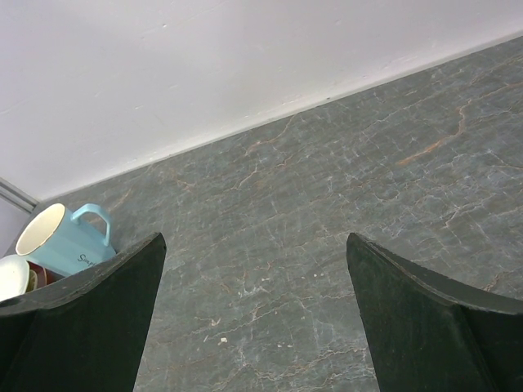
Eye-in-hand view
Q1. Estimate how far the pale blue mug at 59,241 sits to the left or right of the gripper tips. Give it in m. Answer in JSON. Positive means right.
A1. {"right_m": -0.260}

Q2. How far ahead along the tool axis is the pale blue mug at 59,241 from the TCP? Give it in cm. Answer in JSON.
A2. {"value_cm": 14.6}

